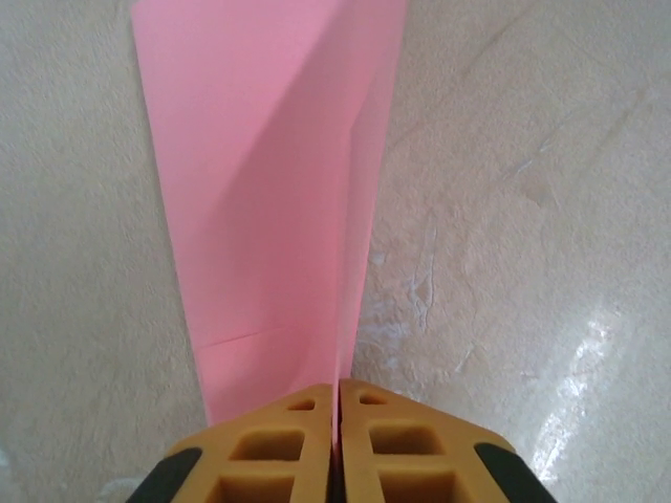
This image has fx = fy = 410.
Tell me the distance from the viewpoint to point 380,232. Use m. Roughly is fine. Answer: 0.11
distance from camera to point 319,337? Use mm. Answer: 104
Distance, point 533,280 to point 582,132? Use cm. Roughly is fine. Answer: 5
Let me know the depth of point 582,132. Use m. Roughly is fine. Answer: 0.12
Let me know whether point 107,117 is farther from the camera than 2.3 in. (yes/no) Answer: Yes.
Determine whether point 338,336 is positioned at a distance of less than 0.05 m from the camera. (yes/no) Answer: No.
